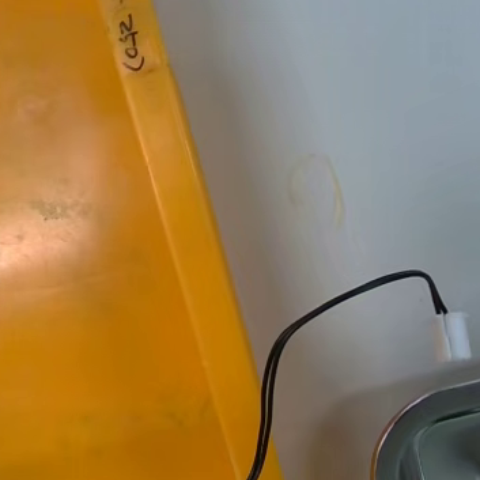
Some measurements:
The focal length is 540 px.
| the white plug located at (450, 336) measured width | 0.016 meters. |
| longest side of the white plug located at (450, 336) | 0.022 meters. |
| camera depth of the white plug located at (450, 336) | 0.243 meters. |
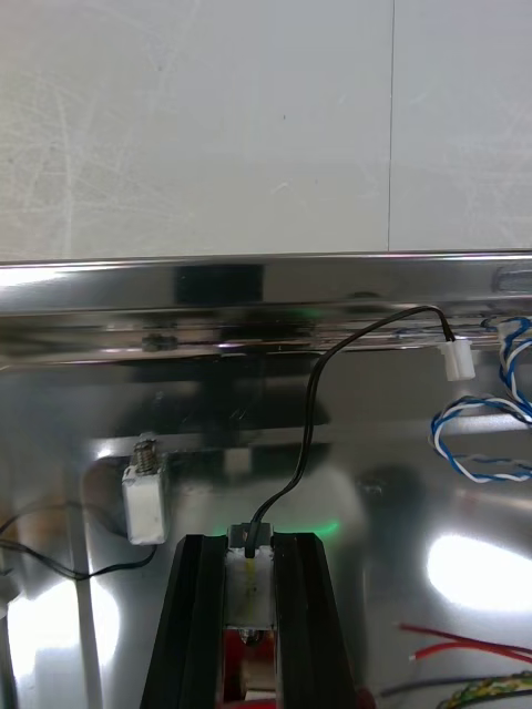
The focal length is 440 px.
| camera depth of the white plug located at (459, 358) | 0.140 meters. |
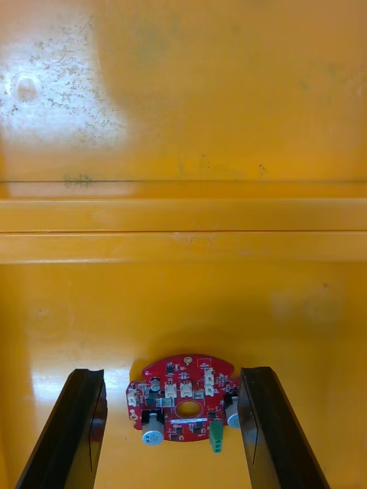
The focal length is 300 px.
| camera depth of the red circuit board located at (204, 380) | 0.214 meters. |
